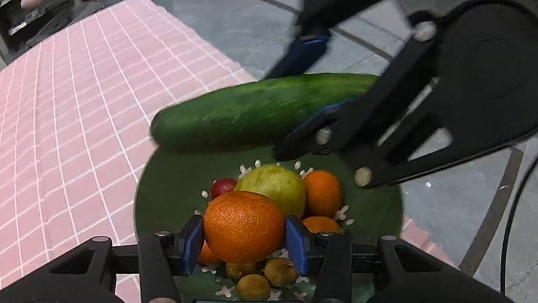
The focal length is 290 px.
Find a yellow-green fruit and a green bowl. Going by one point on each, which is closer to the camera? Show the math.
Yellow-green fruit: at (277, 183), depth ≈ 21.4 cm
Green bowl: at (169, 188), depth ≈ 23.6 cm
Compare the depths: 21.4 < 23.6
Closer: yellow-green fruit
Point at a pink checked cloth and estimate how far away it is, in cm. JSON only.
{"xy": [53, 127], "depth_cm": 37.7}
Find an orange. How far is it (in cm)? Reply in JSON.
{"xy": [243, 226], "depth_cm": 13.4}
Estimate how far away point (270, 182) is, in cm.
21.4
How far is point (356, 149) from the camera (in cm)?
10.1
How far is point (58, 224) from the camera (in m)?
0.269
